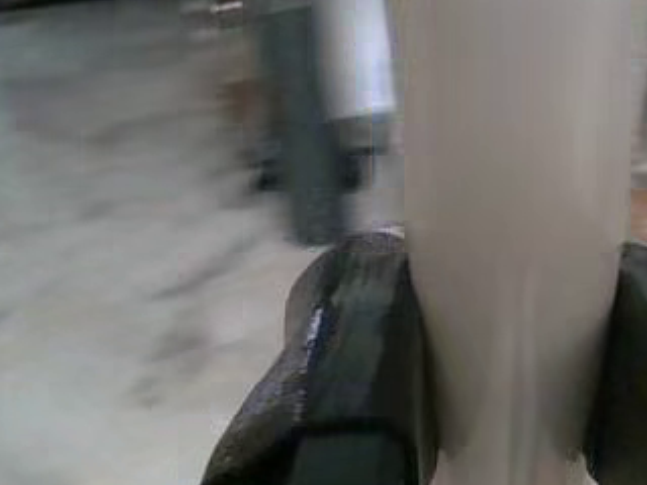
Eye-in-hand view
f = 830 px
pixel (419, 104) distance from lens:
7 centimetres
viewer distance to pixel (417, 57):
7 centimetres
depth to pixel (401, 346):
7 centimetres
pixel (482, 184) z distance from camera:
7 centimetres
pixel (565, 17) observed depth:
6 centimetres
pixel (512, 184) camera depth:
7 centimetres
